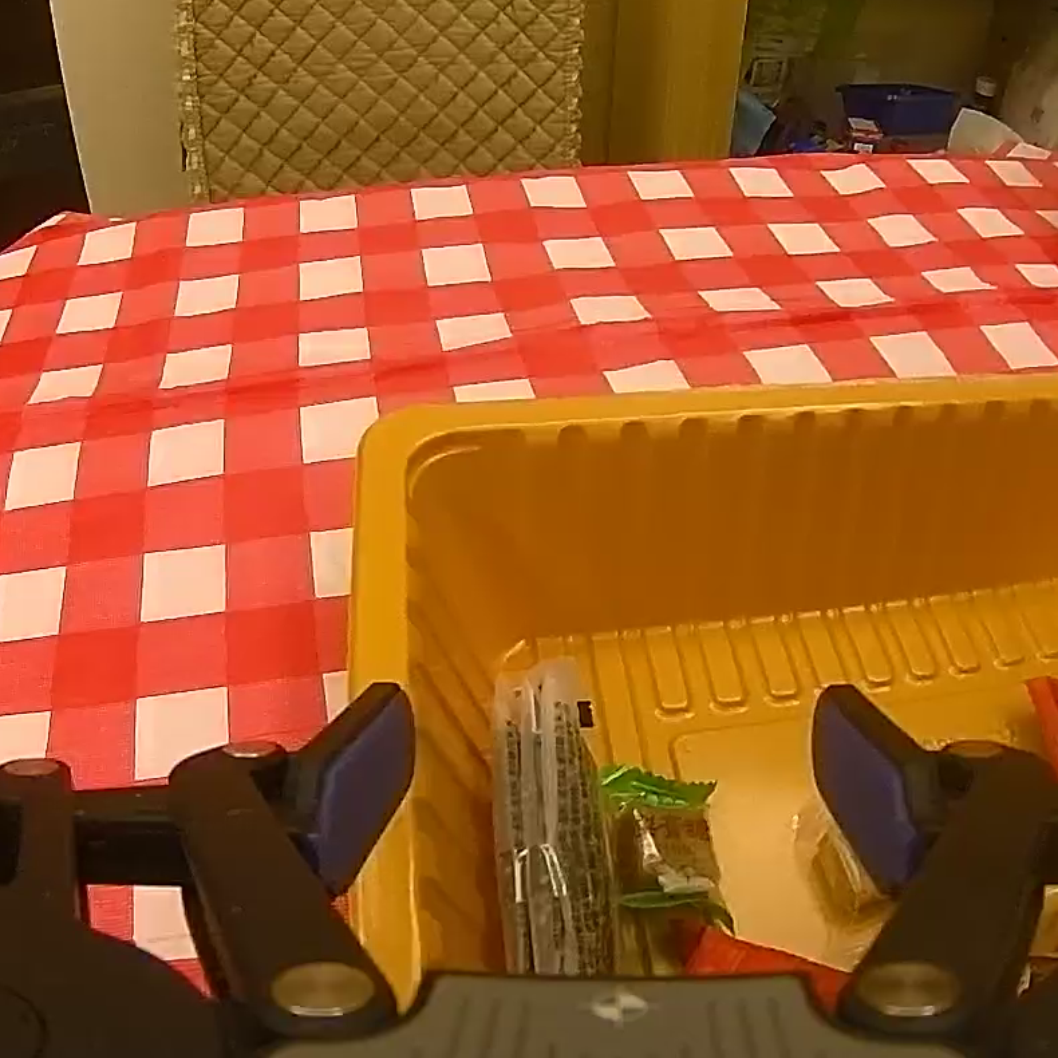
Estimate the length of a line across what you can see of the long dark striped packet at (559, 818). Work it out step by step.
Actual size ≈ 2.3 cm
Edge pixels: (493, 825), (602, 814)
Size in the image = √((602 - 493)² + (825 - 814)²) = 110 px
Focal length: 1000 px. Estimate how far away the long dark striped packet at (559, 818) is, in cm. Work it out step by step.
Distance = focal length · actual size / size in the image = 1000 · 2.3 / 110 = 20.9 cm
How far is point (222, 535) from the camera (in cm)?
29.9
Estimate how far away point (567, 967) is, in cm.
17.0
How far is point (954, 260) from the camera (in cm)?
45.8
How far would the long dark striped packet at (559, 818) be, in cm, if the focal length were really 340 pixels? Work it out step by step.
Distance = focal length · actual size / size in the image = 340 · 2.3 / 110 = 7.1 cm
